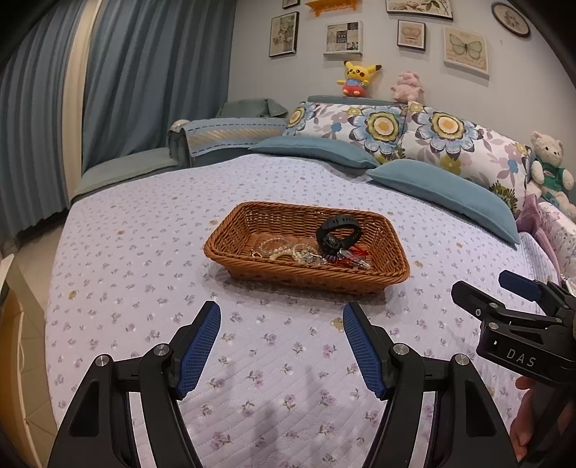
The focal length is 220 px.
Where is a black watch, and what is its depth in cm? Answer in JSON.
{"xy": [328, 242], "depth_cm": 34.8}
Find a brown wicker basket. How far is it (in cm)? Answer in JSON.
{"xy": [230, 244], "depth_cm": 35.9}
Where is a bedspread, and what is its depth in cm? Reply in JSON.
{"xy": [280, 394], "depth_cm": 18.1}
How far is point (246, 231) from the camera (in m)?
0.422
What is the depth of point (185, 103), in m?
1.753
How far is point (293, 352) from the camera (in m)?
0.227
